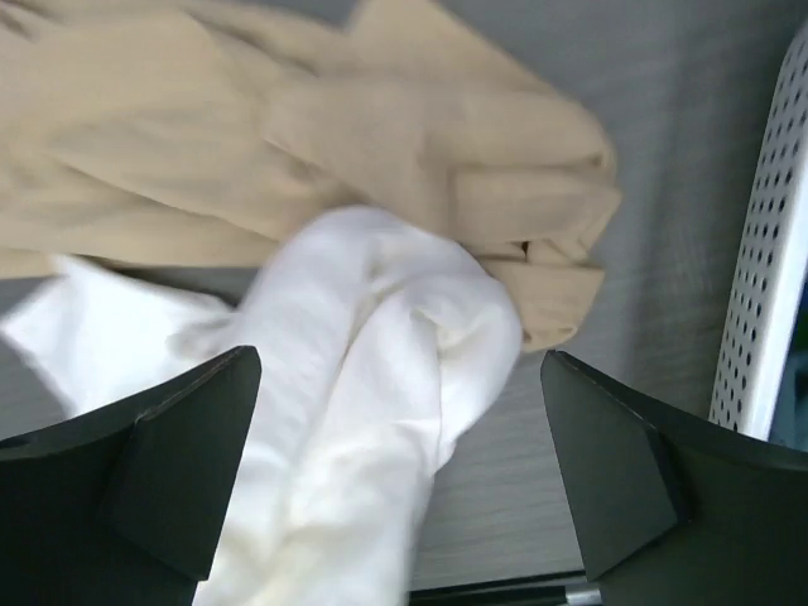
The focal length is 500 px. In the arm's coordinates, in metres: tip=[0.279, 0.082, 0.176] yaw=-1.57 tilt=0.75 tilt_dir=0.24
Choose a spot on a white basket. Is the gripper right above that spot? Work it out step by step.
White basket: pixel (773, 258)
Spot straight below the gripper: (446, 305)
Error right in the image ≈ 0.142 m
Error up in the image ≈ 0.029 m
Image right, in the arm's axes = (cos(yaw), sin(yaw)) = (cos(-1.57), sin(-1.57)) = (0.001, -1.000)
Image up, in the arm's axes = (-sin(yaw), cos(yaw)) = (1.000, 0.001)
Move = error right · image right + error up · image up = 0.142 · (0.001, -1.000) + 0.029 · (1.000, 0.001) = (0.029, -0.142) m
Target = tip + move = (0.279, 0.082) + (0.029, -0.142) = (0.308, -0.060) m
Length of the move = √(0.029² + (-0.142)²) = 0.145 m
Lined up (within 0.02 m)? 0.145 ≥ 0.02, so no
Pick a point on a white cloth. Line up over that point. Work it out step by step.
White cloth: pixel (385, 337)
Spot straight below the gripper: (446, 305)
Error right in the image ≈ -0.028 m
Error up in the image ≈ -0.015 m
Image right, in the arm's axes = (cos(yaw), sin(yaw)) = (cos(-1.57), sin(-1.57)) = (0.001, -1.000)
Image up, in the arm's axes = (-sin(yaw), cos(yaw)) = (1.000, 0.001)
Move = error right · image right + error up · image up = -0.028 · (0.001, -1.000) + (-0.015) · (1.000, 0.001) = (-0.015, 0.028) m
Target = tip + move = (0.279, 0.082) + (-0.015, 0.028) = (0.264, 0.110) m
Length of the move = √((-0.015)² + 0.028²) = 0.032 m
Lined up before the move (within 0.02 m)? 0.032 ≥ 0.02, so no
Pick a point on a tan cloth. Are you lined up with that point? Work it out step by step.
Tan cloth: pixel (178, 131)
Spot straight below the gripper: (446, 305)
Error right in the image ≈ -0.176 m
Error up in the image ≈ 0.099 m
Image right, in the arm's axes = (cos(yaw), sin(yaw)) = (cos(-1.57), sin(-1.57)) = (0.001, -1.000)
Image up, in the arm's axes = (-sin(yaw), cos(yaw)) = (1.000, 0.001)
Move = error right · image right + error up · image up = -0.176 · (0.001, -1.000) + 0.099 · (1.000, 0.001) = (0.099, 0.176) m
Target = tip + move = (0.279, 0.082) + (0.099, 0.176) = (0.378, 0.258) m
Length of the move = √(0.099² + 0.176²) = 0.202 m
Lined up (within 0.02 m)? 0.202 ≥ 0.02, so no
